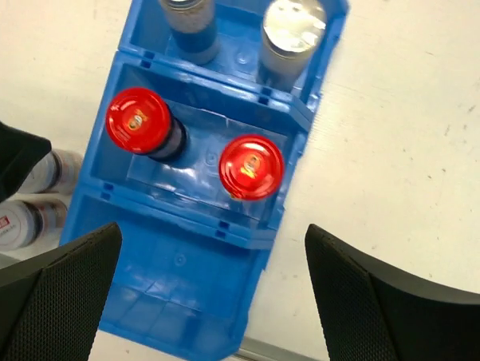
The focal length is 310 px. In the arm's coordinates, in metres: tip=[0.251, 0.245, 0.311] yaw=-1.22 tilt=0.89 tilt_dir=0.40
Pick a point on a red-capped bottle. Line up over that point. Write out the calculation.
Red-capped bottle: at (252, 160)
Going straight down, the gripper lands at: (234, 208)
Error right in the image ~ 0.022 m
Error up in the image ~ 0.052 m
Image right, in the arm's axes = (cos(yaw), sin(yaw)) = (cos(-1.22), sin(-1.22)) = (0.344, -0.939)
Image up, in the arm's axes = (-sin(yaw), cos(yaw)) = (0.939, 0.344)
Move = error right * image right + error up * image up = 0.022 * (0.344, -0.939) + 0.052 * (0.939, 0.344) = (0.056, -0.003) m
Target = tip + move = (0.251, 0.245) + (0.056, -0.003) = (0.307, 0.242) m
Length of the move = sqrt(0.056**2 + (-0.003)**2) = 0.056 m
Lined up before the move (within 0.02 m)? 0.056 >= 0.02, so no
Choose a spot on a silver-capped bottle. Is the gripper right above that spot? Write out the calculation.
Silver-capped bottle: at (294, 23)
Going straight down, the gripper lands at: (234, 208)
Error right in the image ~ 0.062 m
Error up in the image ~ 0.178 m
Image right, in the arm's axes = (cos(yaw), sin(yaw)) = (cos(-1.22), sin(-1.22)) = (0.344, -0.939)
Image up, in the arm's axes = (-sin(yaw), cos(yaw)) = (0.939, 0.344)
Move = error right * image right + error up * image up = 0.062 * (0.344, -0.939) + 0.178 * (0.939, 0.344) = (0.188, 0.003) m
Target = tip + move = (0.251, 0.245) + (0.188, 0.003) = (0.439, 0.248) m
Length of the move = sqrt(0.188**2 + 0.003**2) = 0.188 m
Lined up (within 0.02 m)? 0.188 >= 0.02, so no
